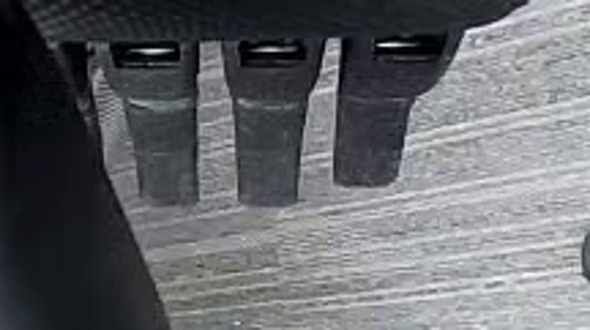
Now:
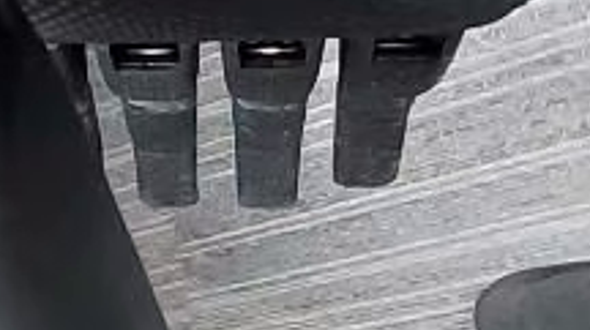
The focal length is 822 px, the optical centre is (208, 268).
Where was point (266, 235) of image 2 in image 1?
hidden
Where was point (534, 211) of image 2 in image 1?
out of view
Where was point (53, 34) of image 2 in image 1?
on the gripper
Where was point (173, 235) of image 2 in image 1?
hidden
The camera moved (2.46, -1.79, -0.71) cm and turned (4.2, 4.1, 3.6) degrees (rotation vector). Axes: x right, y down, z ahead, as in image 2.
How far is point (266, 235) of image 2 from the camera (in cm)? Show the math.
Same point in image 1: hidden, so can't triangulate
Estimated depth ~ 64.9 cm
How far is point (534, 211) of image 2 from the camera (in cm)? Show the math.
Same point in image 1: out of view, so can't triangulate
Estimated depth ~ 56.2 cm
